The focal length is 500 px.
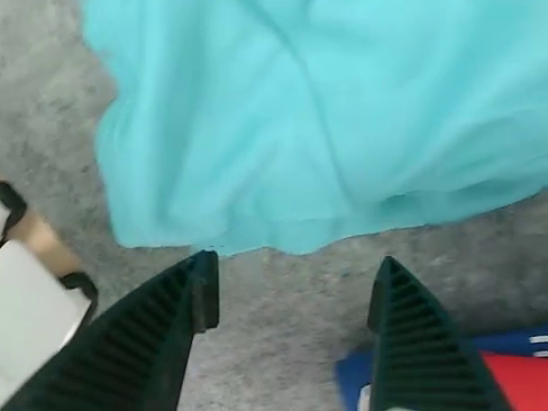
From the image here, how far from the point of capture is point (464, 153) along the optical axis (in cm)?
18.7

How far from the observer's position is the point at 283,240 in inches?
8.43

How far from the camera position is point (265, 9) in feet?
0.55

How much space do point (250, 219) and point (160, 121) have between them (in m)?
0.05

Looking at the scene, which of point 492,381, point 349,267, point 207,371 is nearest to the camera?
point 492,381

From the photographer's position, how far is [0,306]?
0.17m

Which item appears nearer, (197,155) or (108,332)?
(108,332)

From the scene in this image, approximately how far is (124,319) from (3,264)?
3.96 inches

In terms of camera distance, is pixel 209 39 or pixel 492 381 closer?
pixel 492 381

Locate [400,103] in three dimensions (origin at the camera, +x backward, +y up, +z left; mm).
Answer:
(-180, 36, -45)

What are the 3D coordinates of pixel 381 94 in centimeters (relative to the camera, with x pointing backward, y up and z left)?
(-17.9, 3.9, -3.8)

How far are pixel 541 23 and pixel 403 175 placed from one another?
0.07m

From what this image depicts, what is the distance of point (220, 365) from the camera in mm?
256

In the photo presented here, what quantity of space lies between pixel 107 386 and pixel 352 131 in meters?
0.13

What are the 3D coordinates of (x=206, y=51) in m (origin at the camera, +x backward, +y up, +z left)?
(-0.175, 0.054, 0.024)

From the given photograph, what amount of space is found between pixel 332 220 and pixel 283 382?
0.10 m

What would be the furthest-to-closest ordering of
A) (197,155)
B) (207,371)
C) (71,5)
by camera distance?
(207,371) → (197,155) → (71,5)

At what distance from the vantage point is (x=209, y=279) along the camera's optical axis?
0.12 meters

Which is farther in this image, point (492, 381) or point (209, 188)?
point (209, 188)

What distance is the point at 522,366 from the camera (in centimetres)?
19.1

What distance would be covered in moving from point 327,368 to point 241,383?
4.5 centimetres

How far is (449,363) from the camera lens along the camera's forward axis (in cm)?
9.3

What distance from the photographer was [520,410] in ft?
0.62
